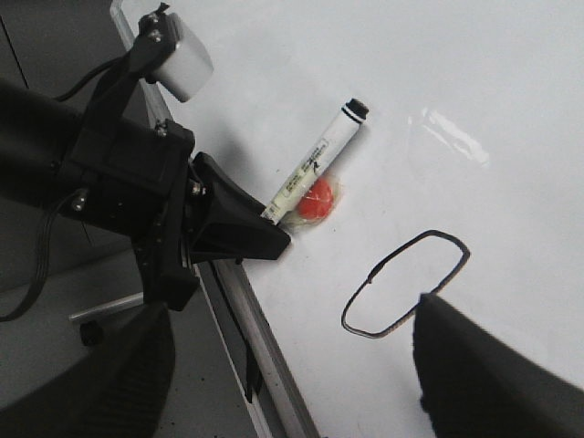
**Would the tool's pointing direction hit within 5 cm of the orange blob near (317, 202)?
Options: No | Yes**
Yes

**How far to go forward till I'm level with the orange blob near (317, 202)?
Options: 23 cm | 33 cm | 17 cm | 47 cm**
17 cm

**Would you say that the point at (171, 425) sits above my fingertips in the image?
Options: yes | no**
no

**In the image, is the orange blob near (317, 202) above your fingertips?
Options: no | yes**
yes

